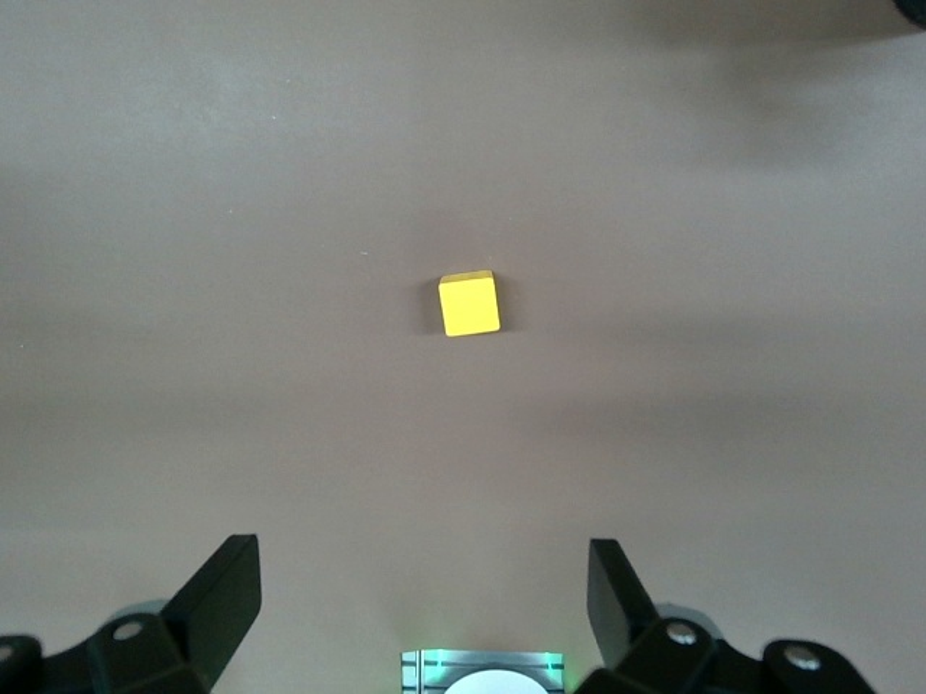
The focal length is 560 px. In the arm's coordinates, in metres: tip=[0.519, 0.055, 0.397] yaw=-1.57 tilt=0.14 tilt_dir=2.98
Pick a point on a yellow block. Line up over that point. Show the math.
Yellow block: pixel (468, 295)
Spot straight below the gripper: (458, 318)
Gap right in the picture ~ 0.009 m
Gap up in the picture ~ 0.021 m
Picture right, in the arm's axes = (cos(yaw), sin(yaw)) = (cos(-1.57), sin(-1.57)) = (0.001, -1.000)
Picture up, in the arm's axes = (-sin(yaw), cos(yaw)) = (1.000, 0.001)
Move = gap right * picture right + gap up * picture up = 0.009 * (0.001, -1.000) + 0.021 * (1.000, 0.001) = (0.021, -0.009) m
Goal = tip + move = (0.519, 0.055) + (0.021, -0.009) = (0.540, 0.046) m
Distance to move = sqrt(0.021**2 + (-0.009)**2) = 0.023 m
Lined up already (within 0.02 m)? 0.023 >= 0.02, so no
